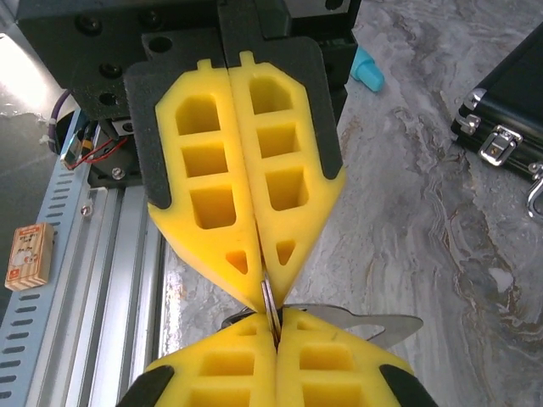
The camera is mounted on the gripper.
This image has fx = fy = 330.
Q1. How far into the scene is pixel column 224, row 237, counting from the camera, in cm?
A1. 8.2 cm

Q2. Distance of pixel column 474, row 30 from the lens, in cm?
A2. 49.1 cm

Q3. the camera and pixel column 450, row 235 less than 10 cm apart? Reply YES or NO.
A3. NO

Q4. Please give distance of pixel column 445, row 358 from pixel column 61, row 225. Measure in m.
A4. 0.371 m

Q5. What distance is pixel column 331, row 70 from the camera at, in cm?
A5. 12.7 cm

